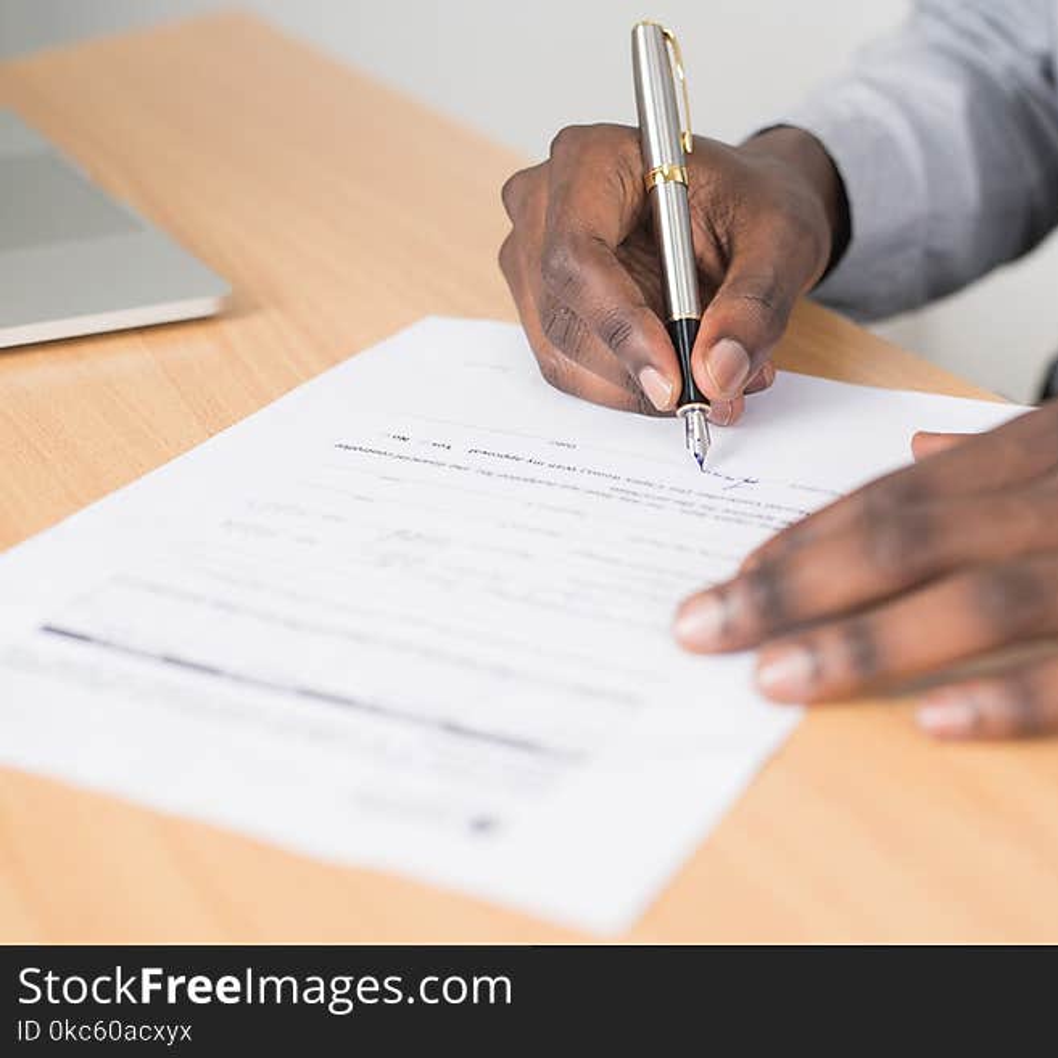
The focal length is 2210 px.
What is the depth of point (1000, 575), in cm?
50.3
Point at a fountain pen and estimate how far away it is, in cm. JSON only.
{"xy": [672, 205], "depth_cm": 63.8}
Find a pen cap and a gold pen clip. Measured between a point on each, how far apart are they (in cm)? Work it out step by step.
Pen cap: at (656, 97), depth ≈ 65.5 cm
Gold pen clip: at (683, 86), depth ≈ 67.6 cm
Gap in the image plane ≈ 1.1 cm
Depth gap = 67.6 - 65.5 = 2.1 cm
Straight-line distance = √(gap in the image plane² + depth gap²) = √(1.1² + 2.1²) = 2.4 cm
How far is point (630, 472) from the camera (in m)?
0.595
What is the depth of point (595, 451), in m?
0.607
